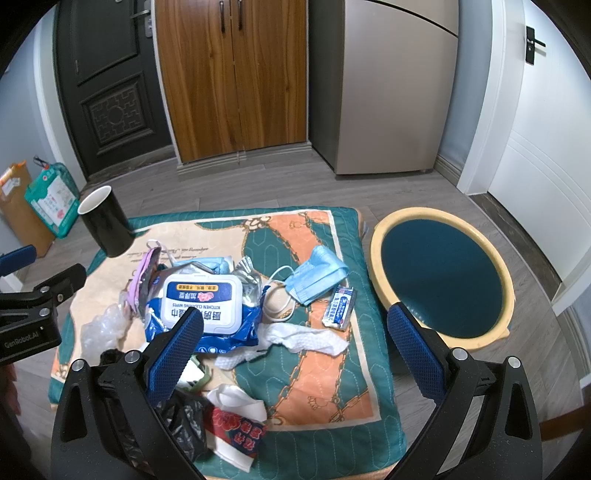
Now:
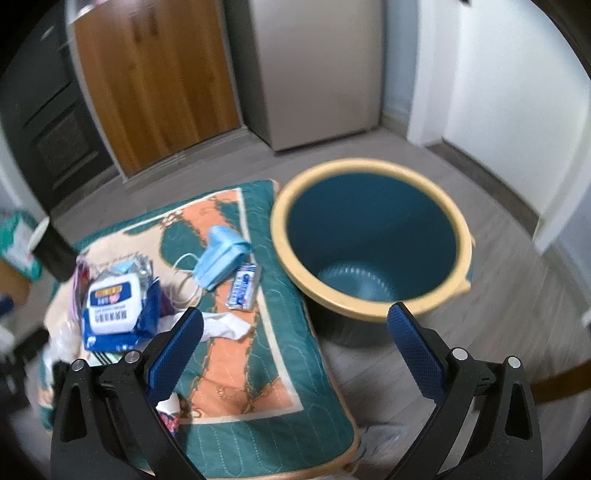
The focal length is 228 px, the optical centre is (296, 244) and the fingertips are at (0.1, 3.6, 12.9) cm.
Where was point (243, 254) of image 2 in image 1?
[344, 278]
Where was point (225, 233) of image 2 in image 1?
[329, 255]
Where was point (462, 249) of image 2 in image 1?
[507, 303]
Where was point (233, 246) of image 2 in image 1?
[339, 270]
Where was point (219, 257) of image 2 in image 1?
[324, 277]
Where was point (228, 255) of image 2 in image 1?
[333, 277]
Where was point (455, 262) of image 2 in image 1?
[501, 313]
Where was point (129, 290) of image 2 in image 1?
[229, 292]
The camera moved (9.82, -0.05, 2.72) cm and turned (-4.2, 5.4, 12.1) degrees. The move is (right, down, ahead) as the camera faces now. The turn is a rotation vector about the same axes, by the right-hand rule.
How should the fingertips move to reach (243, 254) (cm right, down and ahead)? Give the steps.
Match in image 1: (344, 278)
Lens distortion: small
Corrected for the turn = (344, 278) rotated by (4.2, -5.4, -12.1) degrees = (326, 252)
Disparity in x = 326 - 243 = 83 px
Pixels from centre = 326 - 296 = 30 px
Depth = (focal length * move right - pixels from centre * move ahead) / disparity = (228 * 9.82 - 30 * 2.72) / 83 = (2238.96 - 81.6) / 83 = 2157.36 / 83 = 26.0 cm
Right of the camera = (x - centre x) * depth / focal length = (243 - 296) * 26.0 / 228 = -6.0 cm
Down from the camera = (y - centre y) * depth / focal length = (254 - 244) * 26.0 / 228 = 1.1 cm
From the fingertips = (right, down, depth) - fingertips = (-6.0, 1.1, 26.0) - (0.1, 3.6, 12.9) = (-6.1, -2.5, 13.1) cm
Between the fingers? no
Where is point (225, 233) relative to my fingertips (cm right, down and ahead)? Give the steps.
Match in image 1: (329, 255)
Lens distortion: small
Corrected for the turn = (329, 255) rotated by (4.2, -5.4, -12.1) degrees = (307, 234)
Disparity in x = 307 - 225 = 82 px
Pixels from centre = 307 - 296 = 11 px
Depth = (focal length * move right - pixels from centre * move ahead) / disparity = (228 * 9.82 - 11 * 2.72) / 82 = (2238.96 - 29.92) / 82 = 2209.04 / 82 = 26.9 cm
Right of the camera ≈ -8.7 cm
Down from the camera ≈ -1.3 cm
From the fingertips = (right, down, depth) - fingertips = (-8.7, -1.3, 26.9) - (0.1, 3.6, 12.9) = (-8.8, -4.9, 14.0) cm
Between the fingers? no
